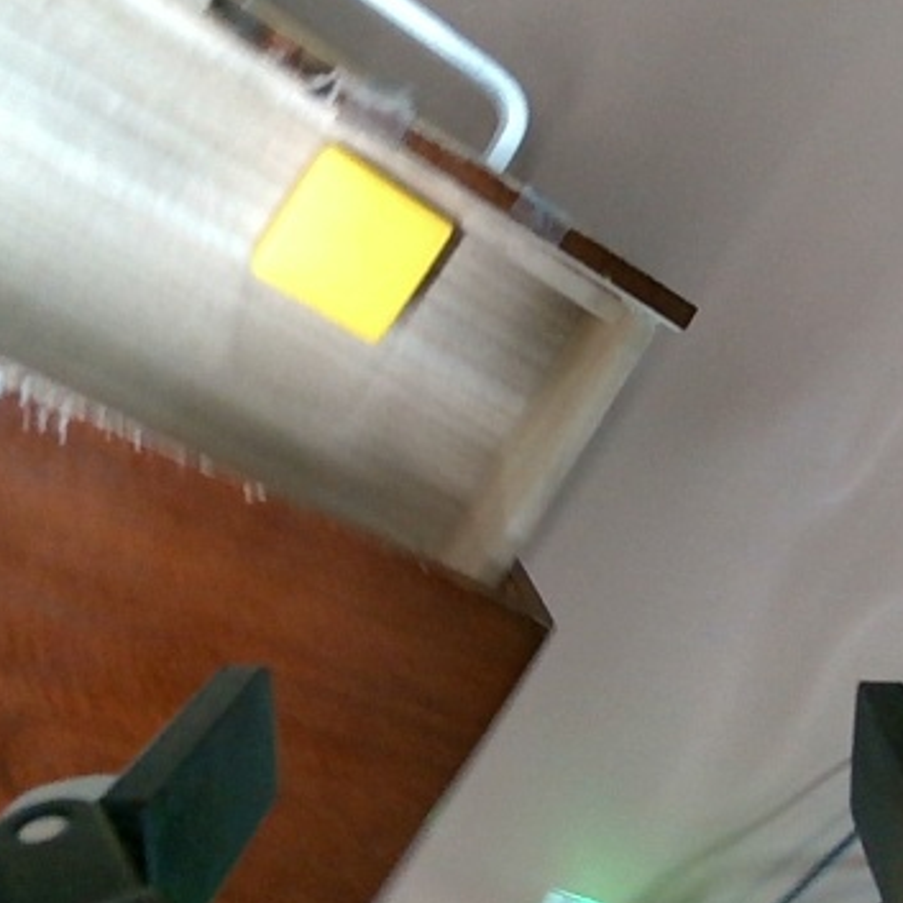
1. In this photo, which way must the handle @ x=471, y=65 travel vertically to reach the yellow block @ x=354, y=244: up or down?
Down
2. If the handle @ x=471, y=65 were pushed to the yellow block @ x=354, y=244, would it move closer to the viewer or farther from the viewer?
Closer
3. Assess: is the yellow block @ x=354, y=244 too wide for a finger spread of 21 millimeters? (yes/no)
Yes
